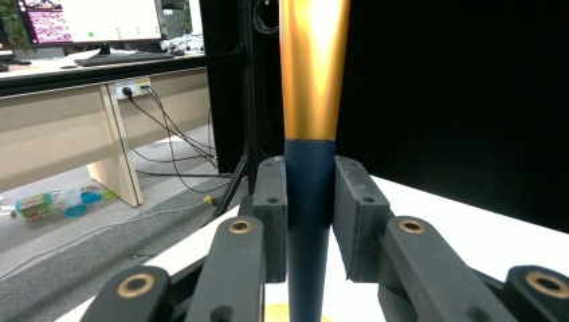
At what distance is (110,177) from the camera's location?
66.90 inches

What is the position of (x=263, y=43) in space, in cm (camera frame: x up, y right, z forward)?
(51.8, -9.2, 128.0)

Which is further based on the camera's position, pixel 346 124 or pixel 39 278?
pixel 39 278

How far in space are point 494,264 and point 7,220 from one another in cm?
204.7

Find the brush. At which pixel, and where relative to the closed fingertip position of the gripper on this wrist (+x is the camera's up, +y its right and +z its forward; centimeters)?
(312, 69), offset (3.2, -0.2, -3.5)

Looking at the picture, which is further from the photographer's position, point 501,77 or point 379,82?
point 379,82

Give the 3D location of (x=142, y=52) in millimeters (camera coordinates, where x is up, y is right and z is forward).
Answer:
(590, -771, 1575)

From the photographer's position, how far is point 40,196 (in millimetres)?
1540

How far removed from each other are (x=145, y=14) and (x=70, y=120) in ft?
2.482

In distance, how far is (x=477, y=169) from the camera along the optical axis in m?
0.811

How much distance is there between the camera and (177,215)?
5.085ft

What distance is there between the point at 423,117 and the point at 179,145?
1.960m

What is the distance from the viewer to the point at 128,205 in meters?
1.632

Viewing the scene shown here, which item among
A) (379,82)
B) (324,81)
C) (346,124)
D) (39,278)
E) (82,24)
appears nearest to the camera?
(324,81)

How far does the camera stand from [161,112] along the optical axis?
1.554m

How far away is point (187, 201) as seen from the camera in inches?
65.51

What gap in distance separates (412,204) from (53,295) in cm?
133.8

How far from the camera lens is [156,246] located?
4.419 feet
